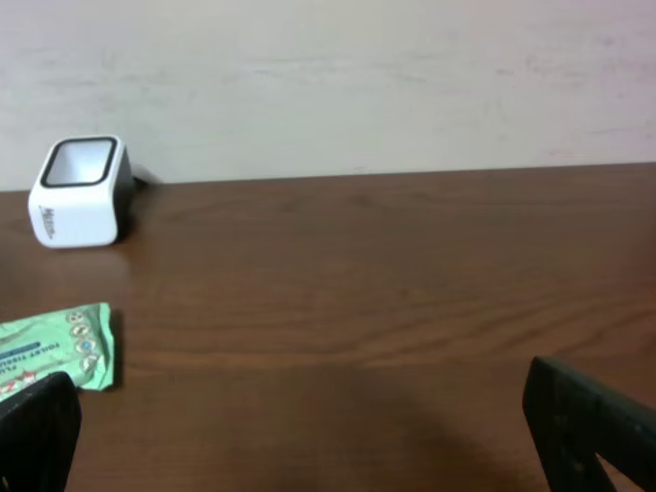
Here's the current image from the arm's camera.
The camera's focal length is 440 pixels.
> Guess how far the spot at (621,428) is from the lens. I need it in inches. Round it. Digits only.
3
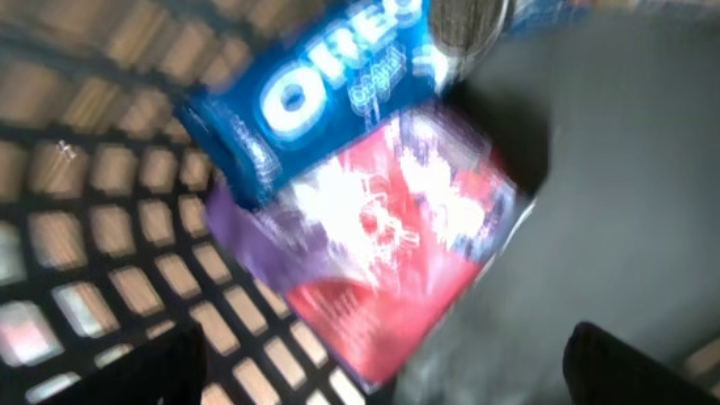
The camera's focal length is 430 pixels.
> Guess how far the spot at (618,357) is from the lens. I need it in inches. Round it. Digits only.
3
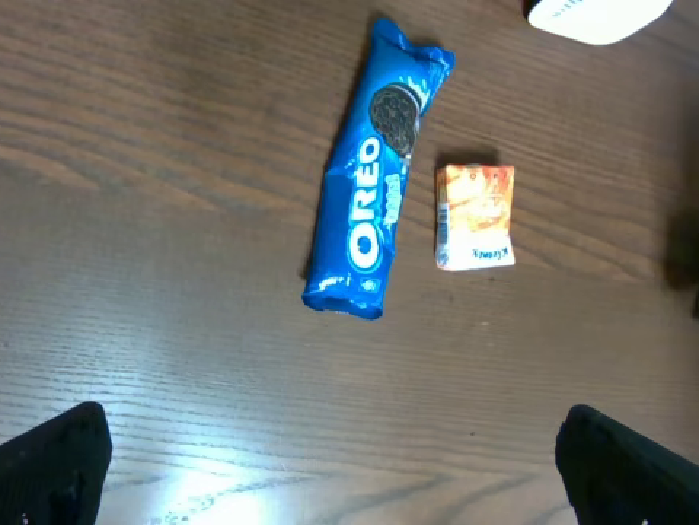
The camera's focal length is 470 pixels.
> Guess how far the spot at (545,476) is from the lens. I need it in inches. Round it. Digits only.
16
